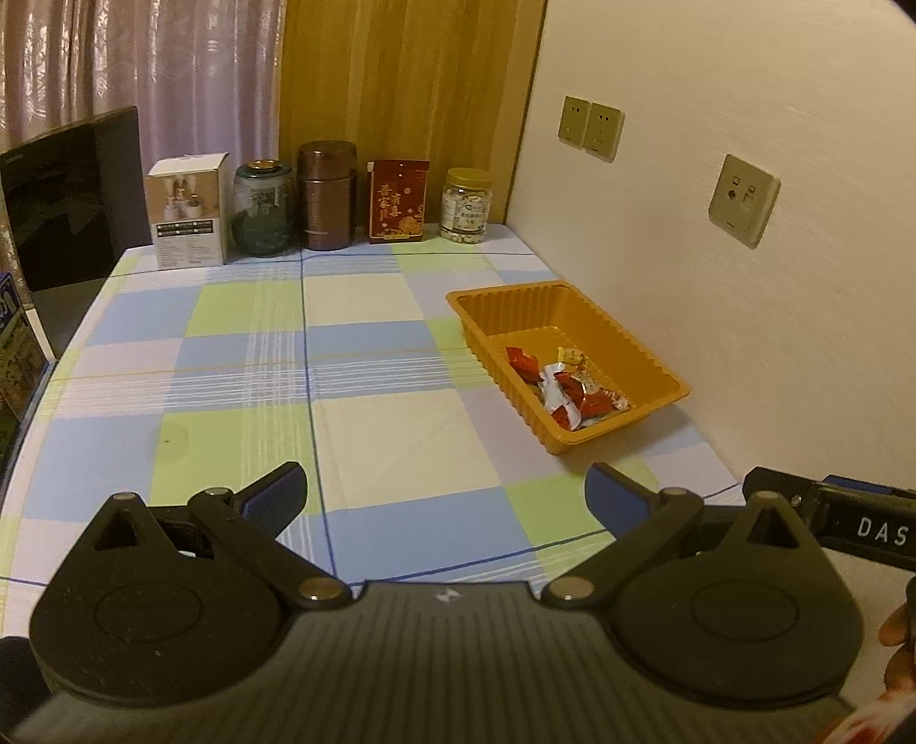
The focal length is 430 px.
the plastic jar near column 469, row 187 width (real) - 3.8 inches
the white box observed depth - 22.8 inches
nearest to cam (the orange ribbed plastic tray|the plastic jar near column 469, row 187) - The orange ribbed plastic tray
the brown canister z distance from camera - 26.6 inches
